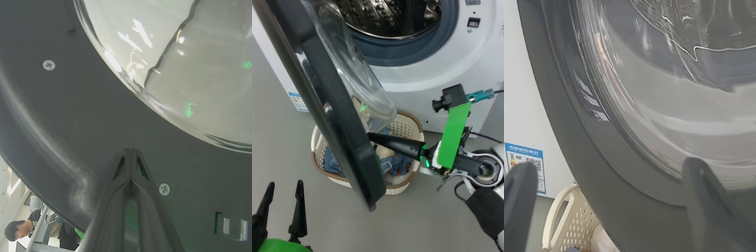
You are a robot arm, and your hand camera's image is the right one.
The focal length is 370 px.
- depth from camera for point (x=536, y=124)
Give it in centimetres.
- The camera is 52.9 centimetres from point (x=536, y=124).
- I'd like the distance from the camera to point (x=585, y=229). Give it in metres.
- It's roughly 0.545 metres from the lens.
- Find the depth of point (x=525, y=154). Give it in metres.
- About 0.569 metres.
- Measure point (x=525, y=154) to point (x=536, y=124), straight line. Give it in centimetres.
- Estimated: 6.5 centimetres.
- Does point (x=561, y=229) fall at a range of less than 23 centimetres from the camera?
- no
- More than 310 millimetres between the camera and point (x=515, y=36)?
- yes
